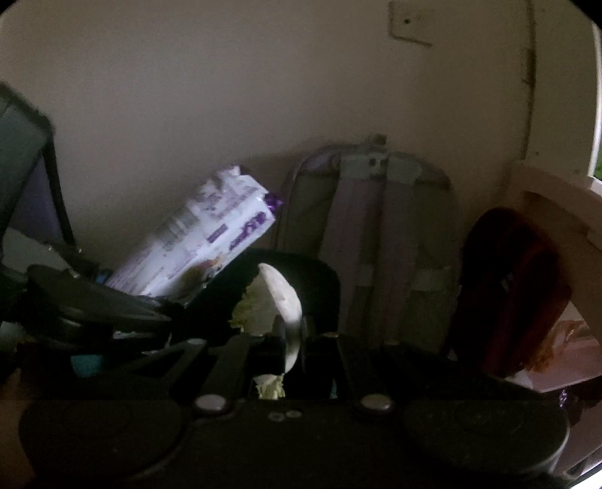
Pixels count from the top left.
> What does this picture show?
In a dim room, a dark gripper is around a pale, leafy-looking piece, with a white and purple package, a backpack and a dark red item near a plain wall behind it.
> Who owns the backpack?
I can't tell from the photo who owns it.
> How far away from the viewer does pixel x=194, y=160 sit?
0.554 m
